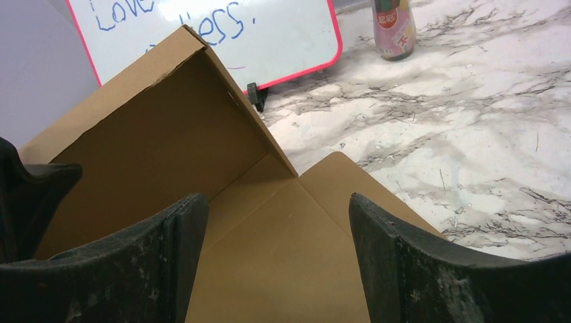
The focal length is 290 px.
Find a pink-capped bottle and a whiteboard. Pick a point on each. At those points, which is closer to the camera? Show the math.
Pink-capped bottle: pixel (393, 19), depth: about 33.6 cm
Whiteboard: pixel (272, 38), depth: about 39.8 cm
Compare the depths: 33.6 < 39.8
Closer: pink-capped bottle
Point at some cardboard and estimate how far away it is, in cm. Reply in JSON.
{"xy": [167, 138], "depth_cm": 28.4}
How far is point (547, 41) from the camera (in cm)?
30.5
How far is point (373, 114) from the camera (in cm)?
34.5
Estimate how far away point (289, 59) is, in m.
0.398
